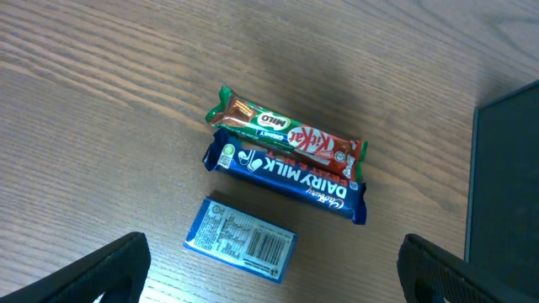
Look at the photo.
The length of the small blue packet at pixel <231, 236> is what?
7.4 centimeters

Is the width of the small blue packet at pixel <231, 236> above 5.5 centimeters?
no

Could you estimate how far the small blue packet at pixel <231, 236> is from the camera?
19.9 centimeters

what is distance of the KitKat bar at pixel <335, 154> to the camera
23.2 centimeters

Where along the depth axis is the blue-wrapped chocolate bar at pixel <275, 172>, counting from the camera?
22.2 centimeters

